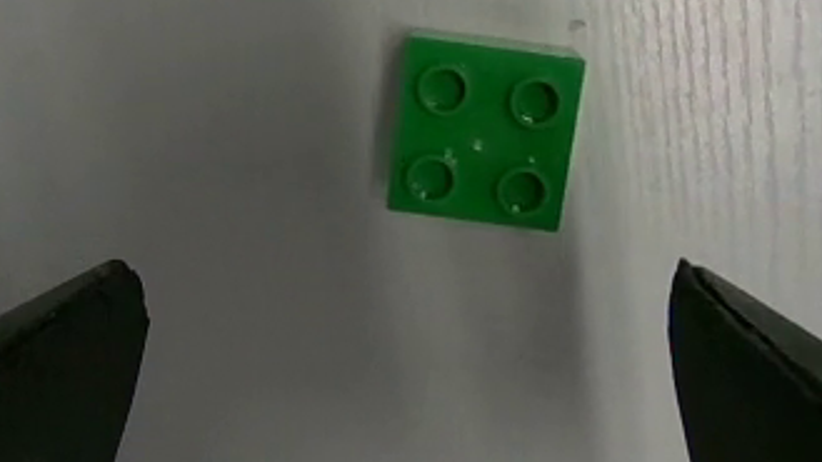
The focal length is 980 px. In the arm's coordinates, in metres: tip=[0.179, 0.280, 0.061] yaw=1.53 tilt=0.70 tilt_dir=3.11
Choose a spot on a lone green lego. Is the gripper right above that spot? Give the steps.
Lone green lego: pixel (488, 128)
Going straight down, the gripper lands at: (416, 214)
Gap right in the picture ~ 0.014 m
Gap up in the picture ~ 0.021 m
Picture right, in the arm's axes = (cos(yaw), sin(yaw)) = (cos(1.53), sin(1.53)) = (0.041, 0.999)
Picture up, in the arm's axes = (-sin(yaw), cos(yaw)) = (-0.999, 0.041)
Move = gap right * picture right + gap up * picture up = 0.014 * (0.041, 0.999) + 0.021 * (-0.999, 0.041) = (-0.020, 0.015) m
Goal = tip + move = (0.179, 0.280) + (-0.020, 0.015) = (0.159, 0.295) m
Length of the move = sqrt((-0.020)**2 + 0.015**2) = 0.025 m
Lined up (within 0.02 m)? 0.025 >= 0.02, so no
